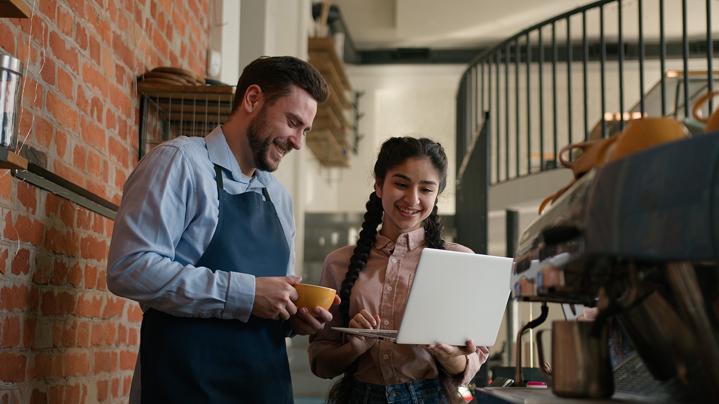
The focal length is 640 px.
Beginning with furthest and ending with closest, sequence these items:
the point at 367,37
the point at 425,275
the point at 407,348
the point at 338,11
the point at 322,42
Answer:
1. the point at 367,37
2. the point at 338,11
3. the point at 322,42
4. the point at 407,348
5. the point at 425,275

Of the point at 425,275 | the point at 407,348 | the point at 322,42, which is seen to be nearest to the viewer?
the point at 425,275

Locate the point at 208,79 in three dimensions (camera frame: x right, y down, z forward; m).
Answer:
(-0.58, -0.47, 2.47)

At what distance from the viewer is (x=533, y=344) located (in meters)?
3.00

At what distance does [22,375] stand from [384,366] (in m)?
0.82

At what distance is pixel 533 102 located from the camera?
365 inches

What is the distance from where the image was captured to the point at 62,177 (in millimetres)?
1610

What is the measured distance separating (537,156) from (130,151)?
6.18 meters

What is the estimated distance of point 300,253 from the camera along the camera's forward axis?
215 inches

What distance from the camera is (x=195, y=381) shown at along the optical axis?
1.36 m

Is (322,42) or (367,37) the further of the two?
(367,37)

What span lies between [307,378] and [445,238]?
2.11 m

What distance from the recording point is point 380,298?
1.65 metres

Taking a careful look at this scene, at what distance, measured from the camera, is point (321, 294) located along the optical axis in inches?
56.2

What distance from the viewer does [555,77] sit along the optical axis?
4379 millimetres

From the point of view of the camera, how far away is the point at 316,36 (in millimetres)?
6012

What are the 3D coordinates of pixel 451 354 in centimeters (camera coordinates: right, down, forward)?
(20, 33, 141)

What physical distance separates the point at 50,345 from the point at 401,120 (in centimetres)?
828

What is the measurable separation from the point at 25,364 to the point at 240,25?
2.72m

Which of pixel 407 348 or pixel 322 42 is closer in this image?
pixel 407 348

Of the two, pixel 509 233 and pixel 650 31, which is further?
pixel 650 31

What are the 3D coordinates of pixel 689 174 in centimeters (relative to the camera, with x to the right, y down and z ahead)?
(32, -3, 62)

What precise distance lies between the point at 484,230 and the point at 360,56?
6.81m
